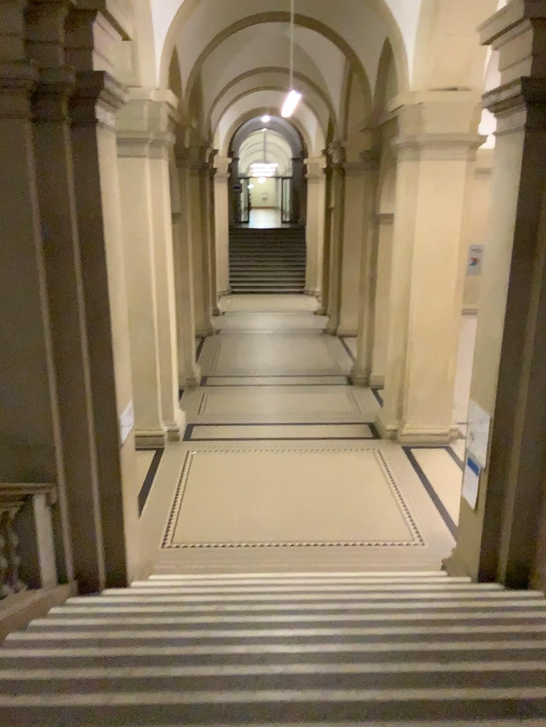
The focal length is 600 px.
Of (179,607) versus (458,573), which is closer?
(179,607)

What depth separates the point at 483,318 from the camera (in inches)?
185

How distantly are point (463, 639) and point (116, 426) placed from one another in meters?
2.85

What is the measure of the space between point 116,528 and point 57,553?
54 centimetres

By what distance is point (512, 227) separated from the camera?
14.3ft

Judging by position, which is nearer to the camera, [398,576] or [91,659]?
[91,659]

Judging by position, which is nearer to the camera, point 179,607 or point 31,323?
point 179,607

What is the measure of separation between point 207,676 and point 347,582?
2153mm

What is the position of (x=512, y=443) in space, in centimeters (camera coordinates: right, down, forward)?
(185, 67, 462)

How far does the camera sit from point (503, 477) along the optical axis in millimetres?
4723

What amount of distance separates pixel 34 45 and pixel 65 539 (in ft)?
11.0

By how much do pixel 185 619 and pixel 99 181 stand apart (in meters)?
2.89

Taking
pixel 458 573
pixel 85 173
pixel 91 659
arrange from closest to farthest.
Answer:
pixel 91 659 → pixel 85 173 → pixel 458 573

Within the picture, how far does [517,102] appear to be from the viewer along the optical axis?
13.7 ft

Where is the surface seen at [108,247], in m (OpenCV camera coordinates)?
(-1.18, -0.78, 4.33)

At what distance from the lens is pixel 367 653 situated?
2.82m

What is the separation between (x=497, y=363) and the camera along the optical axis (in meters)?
4.56

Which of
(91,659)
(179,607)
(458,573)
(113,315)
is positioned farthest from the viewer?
(458,573)

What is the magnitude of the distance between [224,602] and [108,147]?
10.5 feet

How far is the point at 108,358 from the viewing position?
14.7 feet

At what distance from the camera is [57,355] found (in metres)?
4.25

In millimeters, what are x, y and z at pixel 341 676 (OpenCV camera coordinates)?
(289, 1337, 2504)

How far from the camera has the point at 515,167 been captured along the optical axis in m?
4.29
